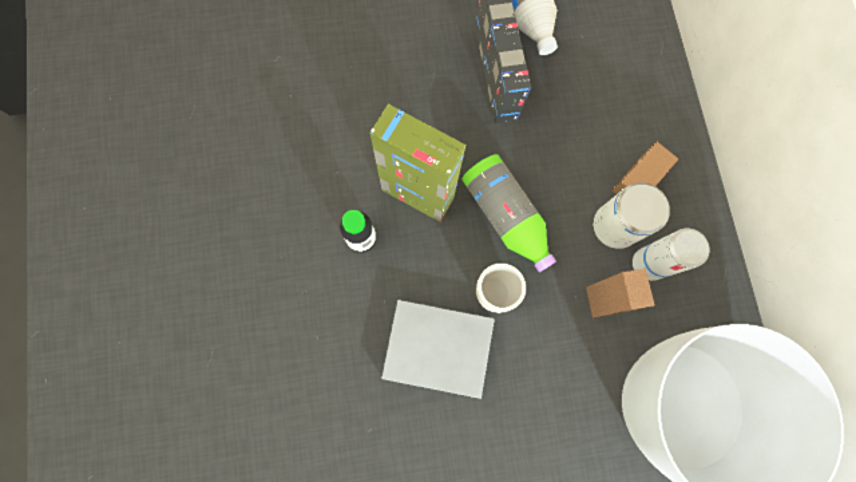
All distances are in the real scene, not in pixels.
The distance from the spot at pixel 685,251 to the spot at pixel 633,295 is 10.3 cm.
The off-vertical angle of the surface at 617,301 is 0 degrees.
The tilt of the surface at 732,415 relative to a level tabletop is 0 degrees.
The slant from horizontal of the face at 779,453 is 83 degrees.
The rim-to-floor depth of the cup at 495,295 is 7.3 cm.
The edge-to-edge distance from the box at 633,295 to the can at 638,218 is 5.8 cm.
